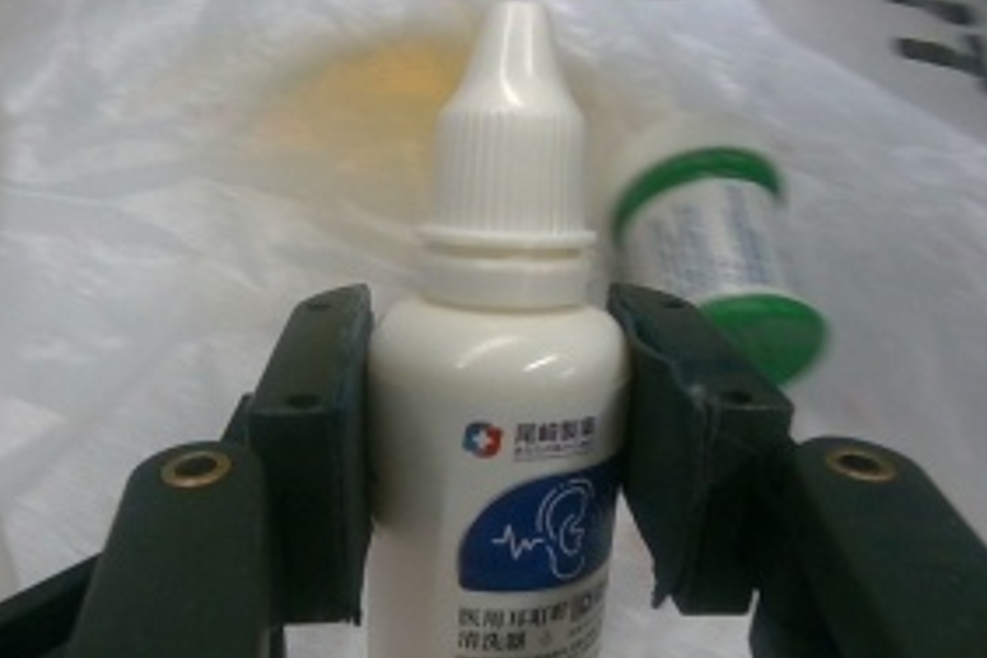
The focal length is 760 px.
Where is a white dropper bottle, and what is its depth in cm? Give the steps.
Position in the image: (495, 372)
Endpoints: (369, 378), (624, 378)
Apparent size = 624 - 369 = 255 px
Actual size ≈ 3.2 cm
Depth = focal length * actual size / apparent size = 760 * 3.2 / 255 = 9.5 cm
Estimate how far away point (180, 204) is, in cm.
17.9
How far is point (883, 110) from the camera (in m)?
0.231
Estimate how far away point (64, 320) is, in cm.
16.2
